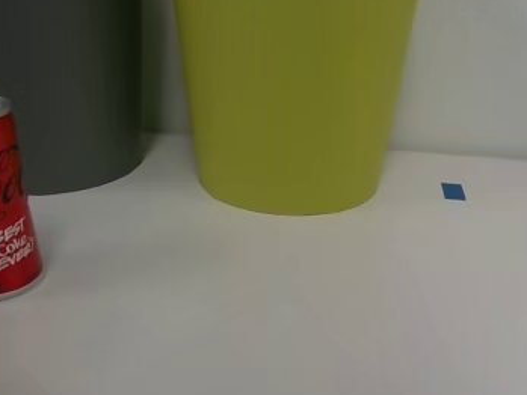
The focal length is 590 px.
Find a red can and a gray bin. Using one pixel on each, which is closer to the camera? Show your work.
Red can: pixel (3, 198), depth ≈ 31.0 cm
Gray bin: pixel (55, 17), depth ≈ 39.5 cm
Depths: 31.0 < 39.5
Closer: red can
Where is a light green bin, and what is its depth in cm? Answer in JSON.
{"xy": [290, 38], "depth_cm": 38.3}
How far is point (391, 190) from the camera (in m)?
0.516
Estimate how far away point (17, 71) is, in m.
0.402
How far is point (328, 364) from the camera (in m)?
0.310
